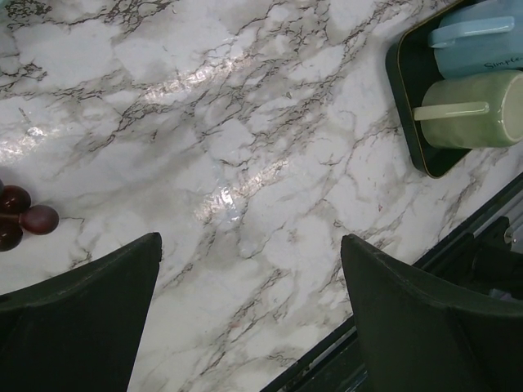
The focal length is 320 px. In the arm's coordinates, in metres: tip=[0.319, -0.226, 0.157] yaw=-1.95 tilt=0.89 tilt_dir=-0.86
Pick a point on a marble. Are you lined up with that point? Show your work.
Marble: at (249, 269)
Going straight down, the gripper lands at: (174, 205)
Error right in the picture: about 0.072 m
Error up in the picture: about -0.069 m
Picture right, in the arm's axes = (cos(yaw), sin(yaw)) = (cos(-1.95), sin(-1.95)) = (-0.370, -0.929)
Picture up, in the arm's axes = (-sin(yaw), cos(yaw)) = (0.929, -0.370)
Move = error right * picture right + error up * picture up = 0.072 * (-0.370, -0.929) + (-0.069) * (0.929, -0.370) = (-0.091, -0.041) m
New position = tip + move = (0.319, -0.226) + (-0.091, -0.041) = (0.228, -0.267) m
Distance to move = sqrt((-0.091)^2 + (-0.041)^2) = 0.100 m
Lined up (within 0.02 m)? 0.100 >= 0.02, so no
